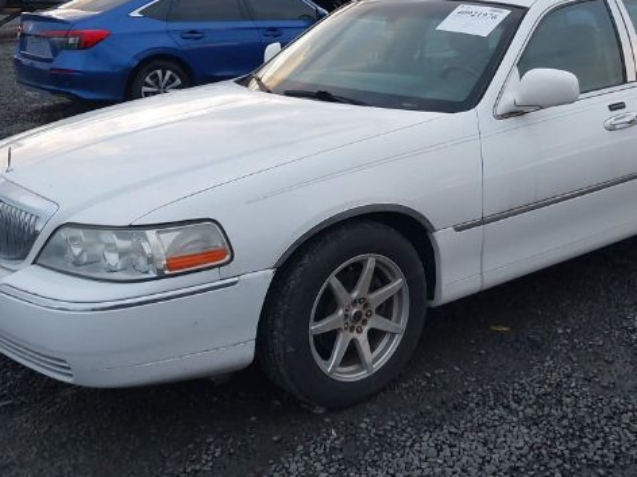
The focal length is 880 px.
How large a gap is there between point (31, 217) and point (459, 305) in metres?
2.16

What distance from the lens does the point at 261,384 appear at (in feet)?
12.0

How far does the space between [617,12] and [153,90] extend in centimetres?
556

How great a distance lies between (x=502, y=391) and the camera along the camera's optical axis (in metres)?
3.55

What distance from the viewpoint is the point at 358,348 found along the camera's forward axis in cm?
341

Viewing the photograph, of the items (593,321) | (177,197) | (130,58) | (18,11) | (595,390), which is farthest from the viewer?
(18,11)

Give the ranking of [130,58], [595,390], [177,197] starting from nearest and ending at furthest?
[177,197] < [595,390] < [130,58]

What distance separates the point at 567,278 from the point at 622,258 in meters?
0.51

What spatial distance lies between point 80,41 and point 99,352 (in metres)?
6.16

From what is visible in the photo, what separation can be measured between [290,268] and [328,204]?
265 millimetres

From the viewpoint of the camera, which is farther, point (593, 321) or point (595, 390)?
point (593, 321)

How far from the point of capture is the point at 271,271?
10.0 ft

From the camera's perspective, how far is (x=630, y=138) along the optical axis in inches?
161

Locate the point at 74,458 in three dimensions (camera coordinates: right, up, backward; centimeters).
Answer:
(-85, -77, -321)

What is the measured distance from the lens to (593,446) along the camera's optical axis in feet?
10.3

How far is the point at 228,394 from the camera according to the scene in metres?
3.58

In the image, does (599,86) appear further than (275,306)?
Yes

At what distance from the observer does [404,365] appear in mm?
3570

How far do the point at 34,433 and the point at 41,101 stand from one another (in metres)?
7.82

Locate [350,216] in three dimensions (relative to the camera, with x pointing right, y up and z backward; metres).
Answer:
(0.12, 0.08, -3.20)

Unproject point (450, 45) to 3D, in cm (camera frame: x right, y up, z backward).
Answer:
(60, 88, -394)

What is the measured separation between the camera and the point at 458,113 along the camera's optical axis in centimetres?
356
